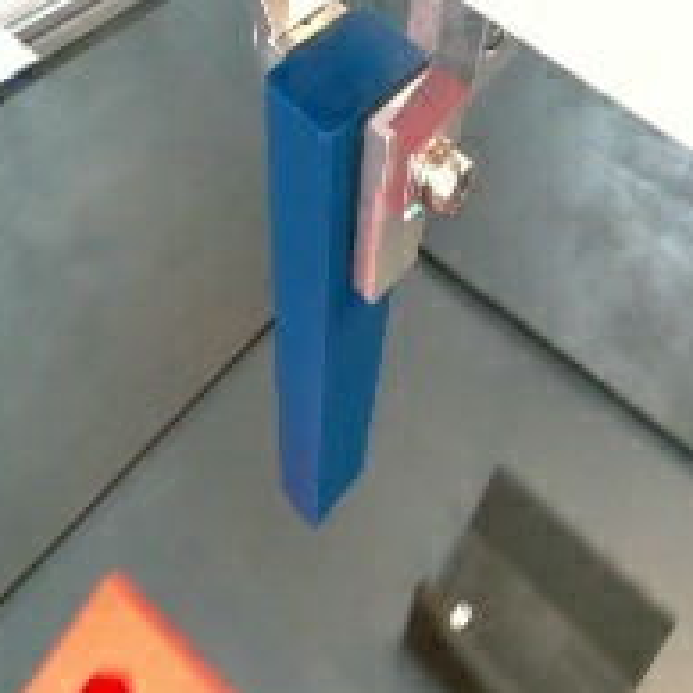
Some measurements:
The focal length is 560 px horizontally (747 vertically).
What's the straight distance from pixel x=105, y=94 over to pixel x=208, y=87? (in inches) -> 3.3 in
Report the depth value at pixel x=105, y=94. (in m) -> 0.399 m
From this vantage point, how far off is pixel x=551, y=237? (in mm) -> 478 mm
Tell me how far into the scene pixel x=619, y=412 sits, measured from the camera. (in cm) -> 45.7 cm
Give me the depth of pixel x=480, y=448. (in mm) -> 437 mm
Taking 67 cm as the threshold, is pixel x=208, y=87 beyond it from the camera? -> no
